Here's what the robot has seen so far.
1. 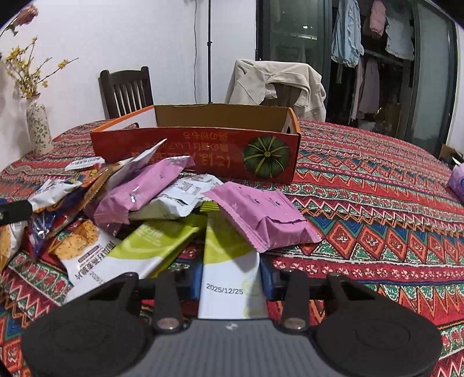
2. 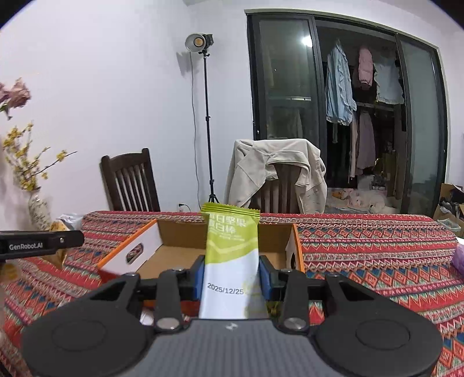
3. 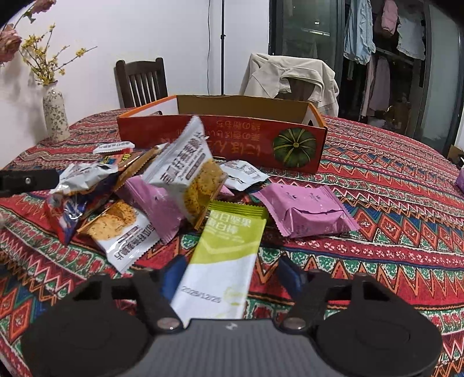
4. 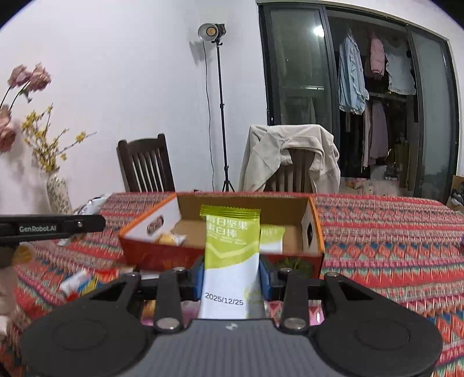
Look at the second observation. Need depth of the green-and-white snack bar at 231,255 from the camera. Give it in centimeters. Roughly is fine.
13 cm
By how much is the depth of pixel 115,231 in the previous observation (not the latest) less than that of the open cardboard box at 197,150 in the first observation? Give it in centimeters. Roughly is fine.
10 cm
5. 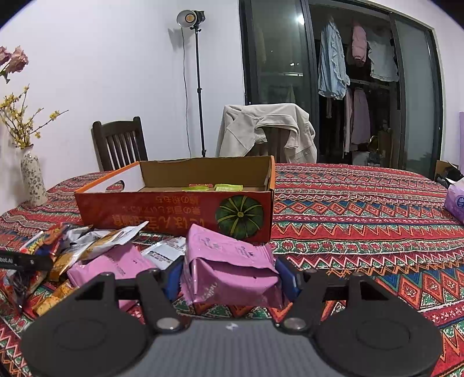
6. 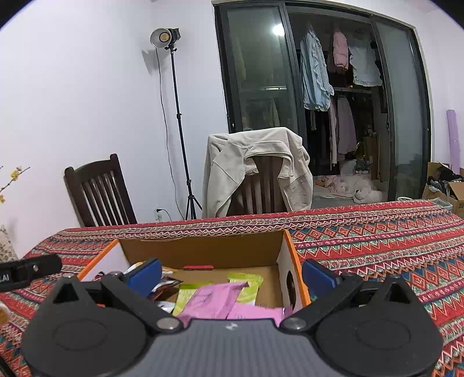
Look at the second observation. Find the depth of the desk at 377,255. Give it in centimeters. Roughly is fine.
40 cm
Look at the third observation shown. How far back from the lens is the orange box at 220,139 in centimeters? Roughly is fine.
29 cm
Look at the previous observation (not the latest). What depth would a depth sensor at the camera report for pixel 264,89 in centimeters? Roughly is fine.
180 cm
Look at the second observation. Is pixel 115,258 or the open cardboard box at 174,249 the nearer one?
Pixel 115,258
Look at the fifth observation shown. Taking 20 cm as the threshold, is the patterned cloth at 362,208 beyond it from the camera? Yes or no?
Yes
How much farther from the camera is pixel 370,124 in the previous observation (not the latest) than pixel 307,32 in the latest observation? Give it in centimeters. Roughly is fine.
109 cm
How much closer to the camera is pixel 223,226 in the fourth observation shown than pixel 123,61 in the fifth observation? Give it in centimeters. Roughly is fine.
78 cm
